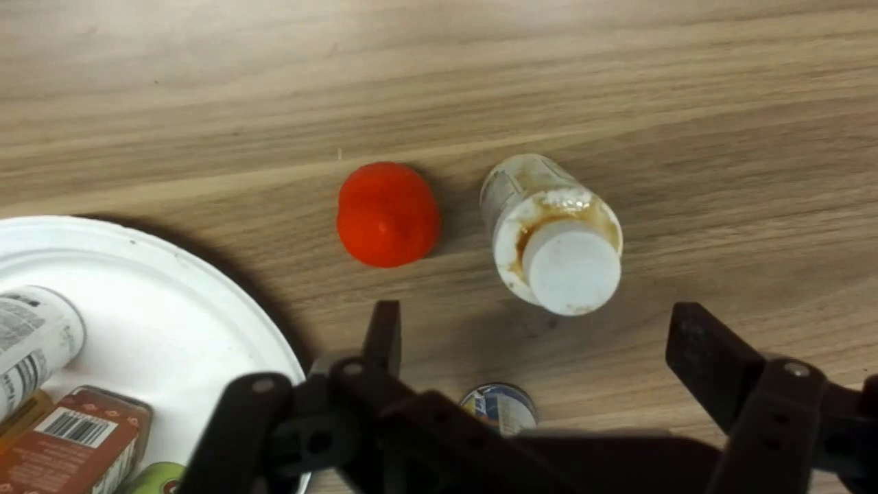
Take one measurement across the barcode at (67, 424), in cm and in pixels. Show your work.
Physical size: about 3.0 cm
Edges: (46, 418), (107, 436)
Size in pixels = sqrt((107 - 46)^2 + (436 - 418)^2) = 64 px
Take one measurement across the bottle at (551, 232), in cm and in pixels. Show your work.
Physical size: about 4.1 cm
Edges: (508, 288), (587, 188)
Size in pixels = sqrt((587 - 508)^2 + (288 - 188)^2) = 127 px
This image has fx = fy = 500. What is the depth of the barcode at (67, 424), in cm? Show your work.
Depth = focal length * physical size / size in pixels = 500 * 3.0 / 64 = 23.4 cm
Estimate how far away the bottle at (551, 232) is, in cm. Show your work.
Depth = focal length * physical size / size in pixels = 500 * 4.1 / 127 = 16.1 cm
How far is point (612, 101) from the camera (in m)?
0.221
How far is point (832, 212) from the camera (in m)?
0.236
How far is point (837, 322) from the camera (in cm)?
25.6
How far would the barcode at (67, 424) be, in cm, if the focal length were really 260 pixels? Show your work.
Depth = focal length * physical size / size in pixels = 260 * 3.0 / 64 = 12.2 cm
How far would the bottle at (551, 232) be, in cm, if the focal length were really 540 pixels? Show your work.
Depth = focal length * physical size / size in pixels = 540 * 4.1 / 127 = 17.4 cm
